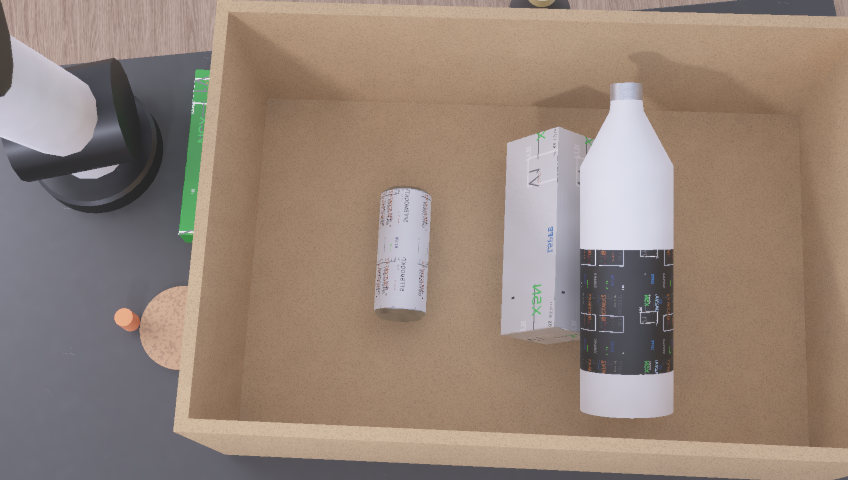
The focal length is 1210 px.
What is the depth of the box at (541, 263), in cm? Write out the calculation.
Physical size ≈ 21.4 cm
Endpoints: (536, 342), (551, 129)
Size in the image = √((551 − 536)² + (342 − 129)²) = 214 px
Distance = focal length × physical size ÷ size in the image = 1210 × 21.4 ÷ 214 = 121.0 cm
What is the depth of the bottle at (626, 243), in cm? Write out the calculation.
Physical size ≈ 31.1 cm
Endpoints: (626, 83), (626, 417)
Size in the image = 417 − 83 = 334 px
Distance = focal length × physical size ÷ size in the image = 1210 × 31.1 ÷ 334 = 112.7 cm
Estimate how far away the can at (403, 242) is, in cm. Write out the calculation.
Physical size ≈ 13.8 cm
Endpoints: (399, 321), (406, 186)
Size in the image = √((406 − 399)² + (321 − 186)²) = 135 px
Distance = focal length × physical size ÷ size in the image = 1210 × 13.8 ÷ 135 = 123.7 cm
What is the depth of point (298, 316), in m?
1.27
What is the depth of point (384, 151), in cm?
131.3
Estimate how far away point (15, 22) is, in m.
2.19
